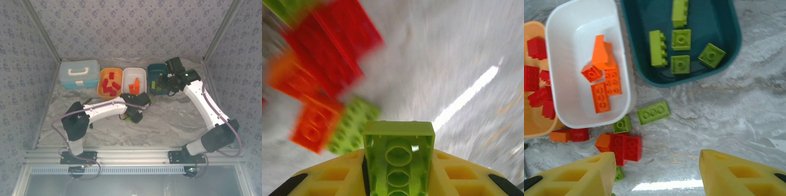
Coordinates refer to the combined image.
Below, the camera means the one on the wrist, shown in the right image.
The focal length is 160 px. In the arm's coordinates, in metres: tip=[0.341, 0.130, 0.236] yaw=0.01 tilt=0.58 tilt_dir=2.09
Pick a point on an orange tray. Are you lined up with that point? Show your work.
Orange tray: pixel (530, 132)
Going straight down, the gripper lands at: (692, 122)
Offset right in the image ≈ -0.348 m
Offset up in the image ≈ -0.020 m
Image right, in the arm's axes = (cos(yaw), sin(yaw)) = (cos(0.01), sin(0.01)) = (1.000, 0.010)
Image up, in the arm's axes = (-sin(yaw), cos(yaw)) = (-0.010, 1.000)
Move = offset right * image right + offset up * image up = -0.348 * (1.000, 0.010) + (-0.020) * (-0.010, 1.000) = (-0.348, -0.023) m
Target = tip + move = (0.341, 0.130) + (-0.348, -0.023) = (-0.007, 0.107) m
Length of the move = sqrt((-0.348)^2 + (-0.023)^2) = 0.349 m
Lined up (within 0.02 m)? 0.349 >= 0.02, so no
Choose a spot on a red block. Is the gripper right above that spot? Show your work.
Red block: pixel (626, 148)
Going straight down, the gripper lands at: (692, 122)
Offset right in the image ≈ -0.128 m
Offset up in the image ≈ -0.051 m
Image right, in the arm's axes = (cos(yaw), sin(yaw)) = (cos(0.01), sin(0.01)) = (1.000, 0.010)
Image up, in the arm's axes = (-sin(yaw), cos(yaw)) = (-0.010, 1.000)
Move = offset right * image right + offset up * image up = -0.128 * (1.000, 0.010) + (-0.051) * (-0.010, 1.000) = (-0.127, -0.052) m
Target = tip + move = (0.341, 0.130) + (-0.127, -0.052) = (0.214, 0.078) m
Length of the move = sqrt((-0.127)^2 + (-0.052)^2) = 0.137 m
Lined up (within 0.02 m)? 0.137 >= 0.02, so no
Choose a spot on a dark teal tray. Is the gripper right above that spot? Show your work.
Dark teal tray: pixel (730, 45)
Going straight down, the gripper lands at: (692, 122)
Offset right in the image ≈ 0.069 m
Offset up in the image ≈ 0.125 m
Image right, in the arm's axes = (cos(yaw), sin(yaw)) = (cos(0.01), sin(0.01)) = (1.000, 0.010)
Image up, in the arm's axes = (-sin(yaw), cos(yaw)) = (-0.010, 1.000)
Move = offset right * image right + offset up * image up = 0.069 * (1.000, 0.010) + 0.125 * (-0.010, 1.000) = (0.068, 0.126) m
Target = tip + move = (0.341, 0.130) + (0.068, 0.126) = (0.409, 0.256) m
Length of the move = sqrt(0.068^2 + 0.126^2) = 0.143 m
Lined up (within 0.02 m)? 0.143 >= 0.02, so no
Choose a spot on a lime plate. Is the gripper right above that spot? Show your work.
Lime plate: pixel (653, 112)
Going straight down, the gripper lands at: (692, 122)
Offset right in the image ≈ -0.074 m
Offset up in the image ≈ 0.020 m
Image right, in the arm's axes = (cos(yaw), sin(yaw)) = (cos(0.01), sin(0.01)) = (1.000, 0.010)
Image up, in the arm's axes = (-sin(yaw), cos(yaw)) = (-0.010, 1.000)
Move = offset right * image right + offset up * image up = -0.074 * (1.000, 0.010) + 0.020 * (-0.010, 1.000) = (-0.074, 0.019) m
Target = tip + move = (0.341, 0.130) + (-0.074, 0.019) = (0.267, 0.149) m
Length of the move = sqrt((-0.074)^2 + 0.019^2) = 0.076 m
Lined up (within 0.02 m)? 0.076 >= 0.02, so no
